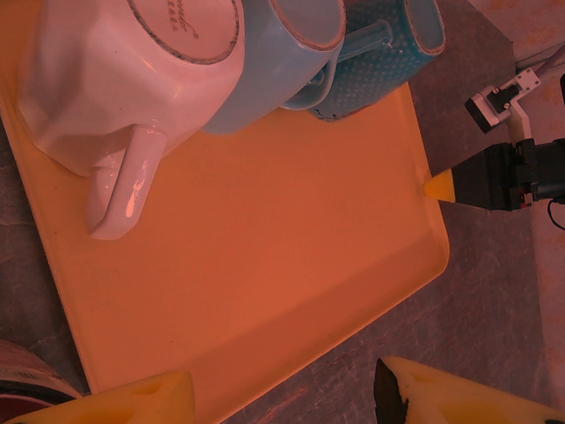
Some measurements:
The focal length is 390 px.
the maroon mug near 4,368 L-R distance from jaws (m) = 0.077 to the left
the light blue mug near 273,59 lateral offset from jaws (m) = 0.006 to the left
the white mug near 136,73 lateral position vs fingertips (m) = 0.052 to the left
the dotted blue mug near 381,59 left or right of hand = right
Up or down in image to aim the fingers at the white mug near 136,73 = up
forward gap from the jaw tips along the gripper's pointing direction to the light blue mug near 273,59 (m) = 0.146
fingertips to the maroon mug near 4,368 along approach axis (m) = 0.008
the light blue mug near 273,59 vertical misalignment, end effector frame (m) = 0.068 up
